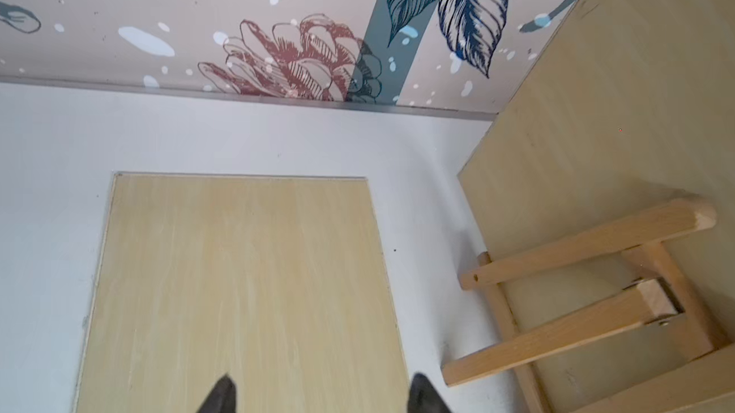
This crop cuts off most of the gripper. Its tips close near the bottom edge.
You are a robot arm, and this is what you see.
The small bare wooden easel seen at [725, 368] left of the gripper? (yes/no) no
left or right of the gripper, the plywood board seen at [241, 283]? left
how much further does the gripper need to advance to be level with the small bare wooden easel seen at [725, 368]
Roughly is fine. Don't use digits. seven centimetres
